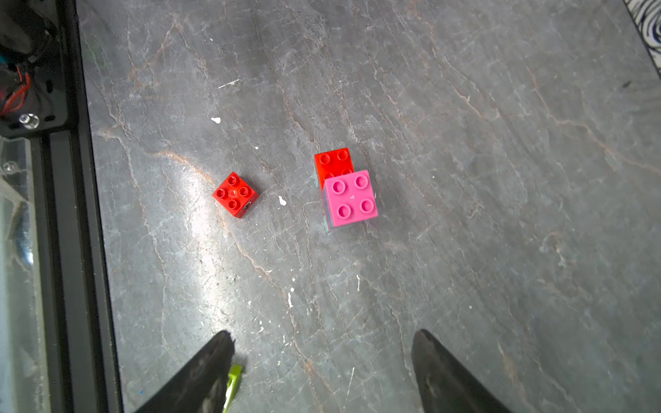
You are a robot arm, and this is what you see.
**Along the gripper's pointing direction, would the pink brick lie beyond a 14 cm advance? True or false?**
False.

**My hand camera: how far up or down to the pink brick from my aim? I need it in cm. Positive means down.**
-2.5

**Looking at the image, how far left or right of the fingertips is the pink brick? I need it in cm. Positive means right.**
1.5

